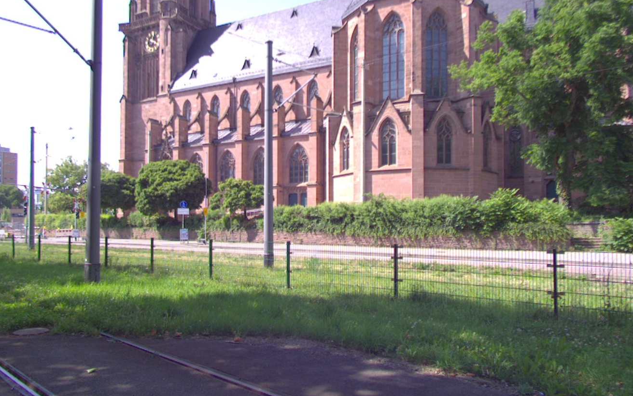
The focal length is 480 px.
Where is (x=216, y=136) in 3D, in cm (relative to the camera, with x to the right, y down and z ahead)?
(-1311, -781, 6210)

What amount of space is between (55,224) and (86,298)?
62.9 m

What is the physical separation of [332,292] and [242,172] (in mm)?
49224

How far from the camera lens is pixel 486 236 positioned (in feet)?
96.6

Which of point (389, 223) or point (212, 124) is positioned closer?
point (389, 223)

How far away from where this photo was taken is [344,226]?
3545 centimetres

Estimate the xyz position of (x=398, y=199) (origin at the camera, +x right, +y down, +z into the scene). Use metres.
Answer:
(5.62, 0.14, 33.89)

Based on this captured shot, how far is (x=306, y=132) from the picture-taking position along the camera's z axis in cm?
5632

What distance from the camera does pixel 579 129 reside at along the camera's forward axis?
31.6 meters

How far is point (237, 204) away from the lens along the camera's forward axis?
135ft

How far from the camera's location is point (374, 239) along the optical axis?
33850 mm

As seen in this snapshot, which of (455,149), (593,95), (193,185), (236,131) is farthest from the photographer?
(236,131)

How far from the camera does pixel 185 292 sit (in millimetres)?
10301

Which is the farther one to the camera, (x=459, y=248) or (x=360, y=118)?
(x=360, y=118)

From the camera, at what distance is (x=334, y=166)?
44853 mm

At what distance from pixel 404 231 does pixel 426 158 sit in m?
9.26

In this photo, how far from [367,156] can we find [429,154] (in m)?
5.02

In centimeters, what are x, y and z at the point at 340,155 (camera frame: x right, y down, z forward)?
(213, -371, 4429)

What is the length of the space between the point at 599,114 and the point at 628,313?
2584cm

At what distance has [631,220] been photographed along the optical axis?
1184 inches

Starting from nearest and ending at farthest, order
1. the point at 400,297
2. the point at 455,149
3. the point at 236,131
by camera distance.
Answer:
the point at 400,297 → the point at 455,149 → the point at 236,131

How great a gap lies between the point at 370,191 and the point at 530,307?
32.4m

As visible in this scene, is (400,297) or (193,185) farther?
(193,185)
